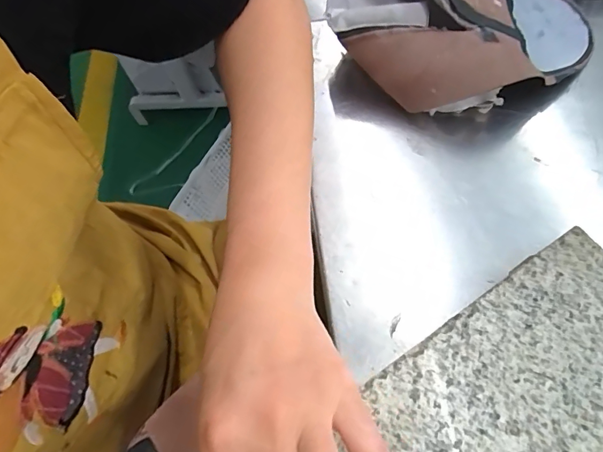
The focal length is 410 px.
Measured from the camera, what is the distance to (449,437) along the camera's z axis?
21.9 centimetres

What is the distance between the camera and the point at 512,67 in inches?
11.14

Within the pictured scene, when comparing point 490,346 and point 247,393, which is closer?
point 247,393

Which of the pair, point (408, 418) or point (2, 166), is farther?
point (408, 418)

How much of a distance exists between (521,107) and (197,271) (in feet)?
1.132

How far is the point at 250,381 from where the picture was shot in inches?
7.19

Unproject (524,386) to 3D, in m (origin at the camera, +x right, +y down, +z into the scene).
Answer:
(0.123, 0.088, 0.222)

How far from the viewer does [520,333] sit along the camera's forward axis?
0.233 m

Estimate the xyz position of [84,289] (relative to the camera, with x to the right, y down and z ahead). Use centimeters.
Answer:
(-12.3, 3.5, 25.8)

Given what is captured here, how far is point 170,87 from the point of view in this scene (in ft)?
4.113

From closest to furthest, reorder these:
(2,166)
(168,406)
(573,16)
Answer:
(2,166) < (168,406) < (573,16)

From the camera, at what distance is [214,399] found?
0.181m

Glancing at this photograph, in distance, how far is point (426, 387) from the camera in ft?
0.755

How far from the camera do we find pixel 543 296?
0.239 metres

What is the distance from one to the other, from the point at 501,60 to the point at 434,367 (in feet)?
0.741

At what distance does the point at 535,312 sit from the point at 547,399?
4.7 cm

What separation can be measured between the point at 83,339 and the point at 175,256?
7.18 inches

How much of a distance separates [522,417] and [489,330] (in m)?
0.045

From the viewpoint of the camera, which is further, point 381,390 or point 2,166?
point 381,390

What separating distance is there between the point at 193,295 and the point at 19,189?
268 millimetres

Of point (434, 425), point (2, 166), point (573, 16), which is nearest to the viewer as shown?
point (2, 166)

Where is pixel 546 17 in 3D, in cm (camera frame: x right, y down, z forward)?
(23.9, -20.3, 35.8)

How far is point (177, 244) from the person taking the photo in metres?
0.454
